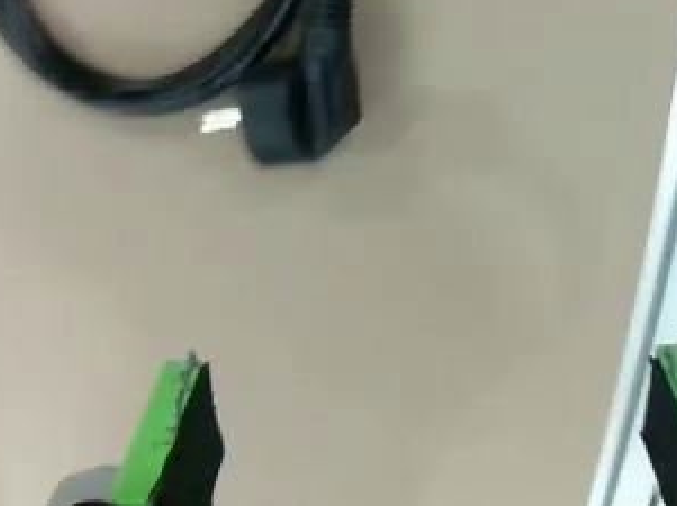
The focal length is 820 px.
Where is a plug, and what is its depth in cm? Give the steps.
Location: (298, 102)
Edges: (280, 57), (358, 121)
Apparent size = √((358 - 280)² + (121 - 57)²) = 101 px
True size ≈ 3.4 cm
Depth = focal length · true size / apparent size = 820 · 3.4 / 101 = 27.6 cm
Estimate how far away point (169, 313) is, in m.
0.320
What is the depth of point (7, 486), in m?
0.354
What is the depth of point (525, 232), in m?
0.298
